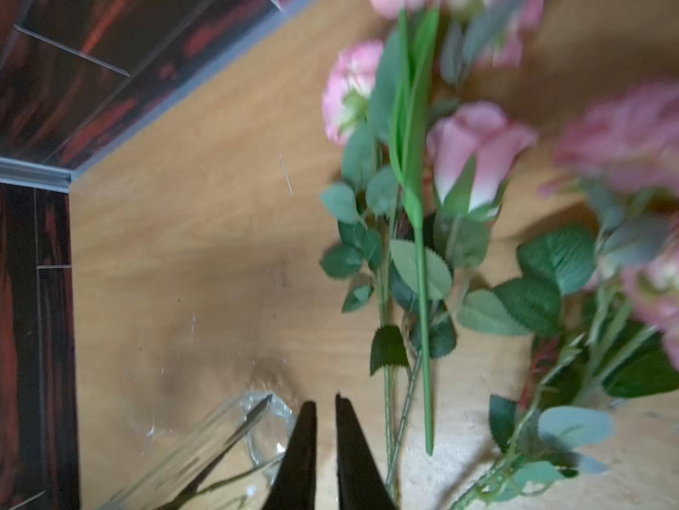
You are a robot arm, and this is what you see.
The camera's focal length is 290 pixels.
Operator: How far does the camera sit from point (23, 454)? Roughly is fine.
Robot: 0.56 m
Operator: What distance separates point (23, 454) from point (529, 60)? Roughly is fine.
Robot: 1.01 m
Operator: Given point (348, 475) and point (234, 206), return the one farther from the camera.
Robot: point (234, 206)
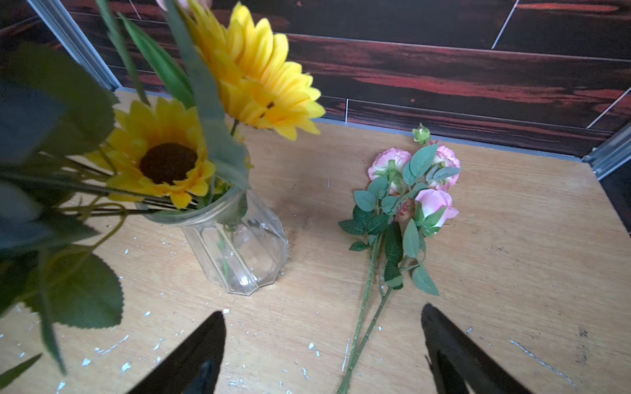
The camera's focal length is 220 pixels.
Operator: How far does the camera sit from point (565, 186)? Roughly is fine.
Robot: 0.39 m
Operator: What distance separates point (524, 58) from point (109, 47)? Roughly is fine.
Robot: 0.88 m
Operator: Given point (163, 314) and point (524, 58), return the one farther from the camera.
Robot: point (524, 58)
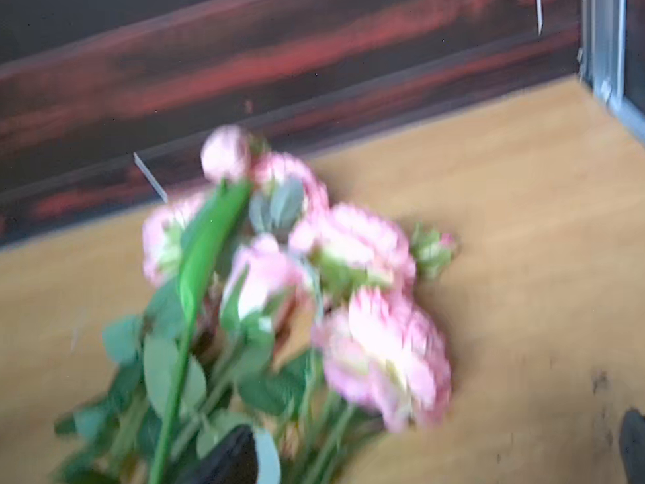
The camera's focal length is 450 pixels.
Operator: How far does the camera sit from point (432, 388)? Roughly is fine.
Robot: 0.21 m
Operator: What distance separates point (331, 113) from point (335, 326)? Roughly is fine.
Robot: 0.29 m
Operator: Given point (313, 136) and point (159, 390), return the one farther from the camera.
Robot: point (313, 136)
